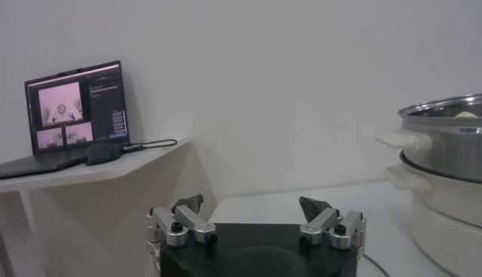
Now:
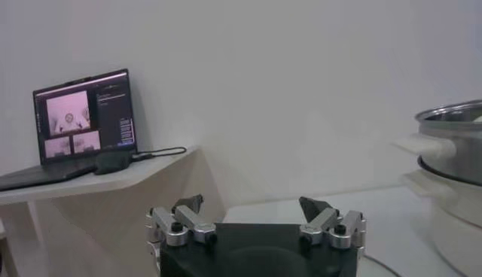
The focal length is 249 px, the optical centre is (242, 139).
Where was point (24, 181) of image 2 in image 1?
[15, 170]
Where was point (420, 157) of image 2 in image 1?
[402, 152]
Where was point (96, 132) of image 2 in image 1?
[89, 124]
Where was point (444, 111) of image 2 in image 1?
[427, 107]
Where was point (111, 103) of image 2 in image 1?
[104, 95]
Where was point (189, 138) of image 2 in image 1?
[180, 131]
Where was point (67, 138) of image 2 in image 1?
[59, 129]
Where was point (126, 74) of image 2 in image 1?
[119, 65]
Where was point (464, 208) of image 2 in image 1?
[439, 200]
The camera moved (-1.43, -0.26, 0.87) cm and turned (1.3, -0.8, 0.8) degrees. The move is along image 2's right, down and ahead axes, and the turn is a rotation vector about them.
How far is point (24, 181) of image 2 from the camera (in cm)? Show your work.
Match in image 1: (15, 170)
Lens distortion: small
With the camera's turn undone = (15, 170) rotated by (-1.3, 0.8, -0.8) degrees = (21, 178)
Shift in x = 21 − 24 = -3 px, too small to triangulate
Depth ≈ 53.0 cm
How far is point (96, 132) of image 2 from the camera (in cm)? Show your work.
Match in image 1: (89, 124)
Lens distortion: small
With the camera's turn undone = (89, 124) rotated by (-1.3, 0.8, -0.8) degrees = (94, 132)
Shift in x = 94 − 96 = -2 px, too small to triangulate
Depth ≈ 76.8 cm
